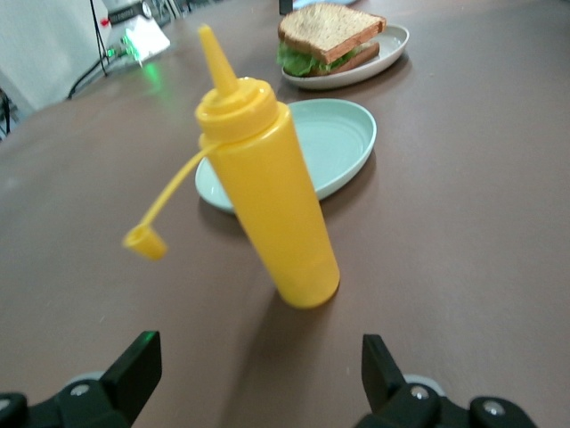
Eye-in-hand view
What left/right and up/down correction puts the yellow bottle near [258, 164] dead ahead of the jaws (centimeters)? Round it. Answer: left: 0 centimeters, up: 8 centimeters
